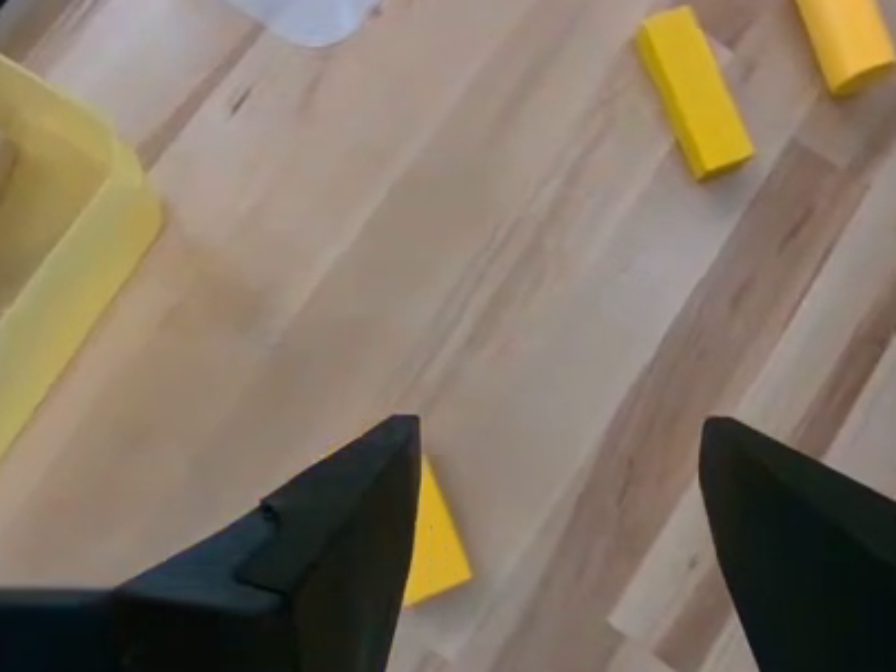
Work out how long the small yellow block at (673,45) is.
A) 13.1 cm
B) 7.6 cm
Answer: B
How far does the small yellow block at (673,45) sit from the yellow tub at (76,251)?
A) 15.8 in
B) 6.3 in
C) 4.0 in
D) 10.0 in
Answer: D
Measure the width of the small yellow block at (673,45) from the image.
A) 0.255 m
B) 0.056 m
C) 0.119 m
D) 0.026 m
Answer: D
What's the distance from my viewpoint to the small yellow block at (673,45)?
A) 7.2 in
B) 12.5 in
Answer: B
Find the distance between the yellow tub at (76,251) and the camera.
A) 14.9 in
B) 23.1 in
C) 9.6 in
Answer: C
